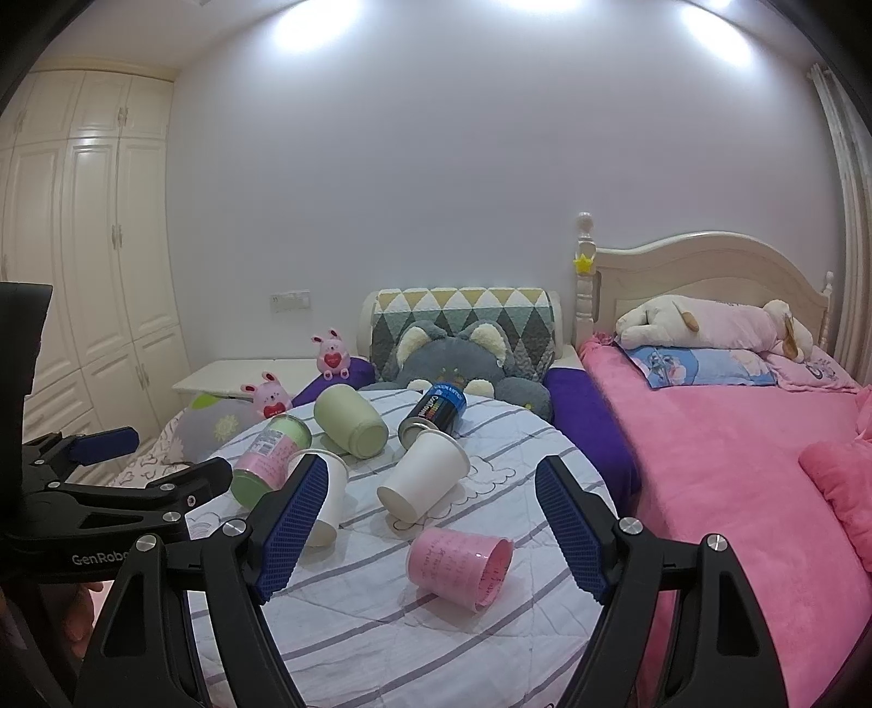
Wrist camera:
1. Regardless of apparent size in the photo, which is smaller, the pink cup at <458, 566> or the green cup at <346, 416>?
pink cup
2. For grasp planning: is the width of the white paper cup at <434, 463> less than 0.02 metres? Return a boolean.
False
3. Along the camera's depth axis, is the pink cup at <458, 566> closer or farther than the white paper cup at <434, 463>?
closer
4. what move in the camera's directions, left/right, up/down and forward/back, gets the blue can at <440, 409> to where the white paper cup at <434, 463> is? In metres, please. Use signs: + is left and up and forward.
(0.009, -0.043, -0.104)
